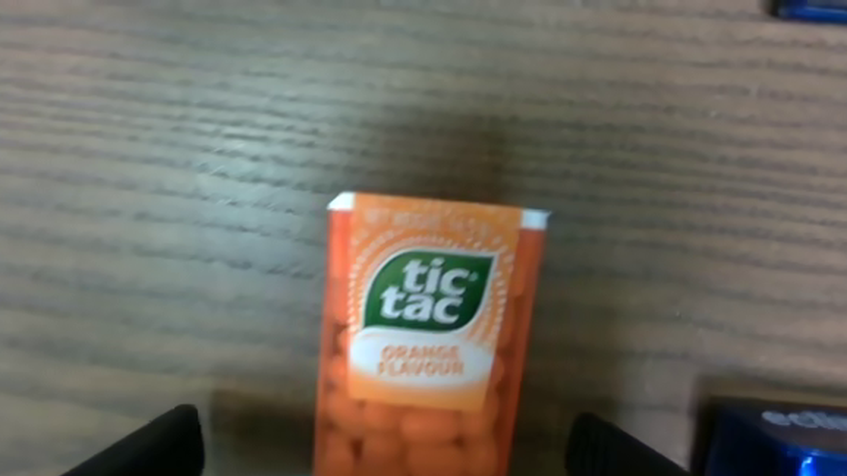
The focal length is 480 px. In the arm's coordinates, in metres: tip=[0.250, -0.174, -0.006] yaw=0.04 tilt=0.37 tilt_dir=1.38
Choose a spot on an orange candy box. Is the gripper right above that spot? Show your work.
Orange candy box: pixel (428, 352)
Where the gripper would land: (376, 440)
Gap right in the picture ≈ 0.008 m
Gap up in the picture ≈ 0.025 m
Picture right, in the arm's axes = (cos(yaw), sin(yaw)) = (cos(0.04), sin(0.04)) = (0.999, 0.040)
Picture up, in the arm's axes = (-sin(yaw), cos(yaw)) = (-0.040, 0.999)
Move = gap right * picture right + gap up * picture up = 0.008 * (0.999, 0.040) + 0.025 * (-0.040, 0.999) = (0.007, 0.025) m
Goal = tip + move = (0.250, -0.174) + (0.007, 0.025) = (0.257, -0.149) m
Distance to move = sqrt(0.007^2 + 0.025^2) = 0.026 m
Lined up (within 0.02 m)? 0.026 >= 0.02, so no
